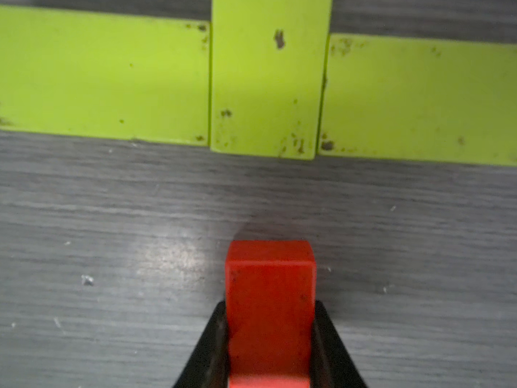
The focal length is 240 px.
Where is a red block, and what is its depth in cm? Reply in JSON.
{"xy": [269, 269], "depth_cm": 7.6}
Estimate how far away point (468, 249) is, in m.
0.087
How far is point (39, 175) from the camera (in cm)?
8.4
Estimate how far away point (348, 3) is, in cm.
6.9
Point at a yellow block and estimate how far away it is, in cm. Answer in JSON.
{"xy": [100, 75], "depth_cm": 6.5}
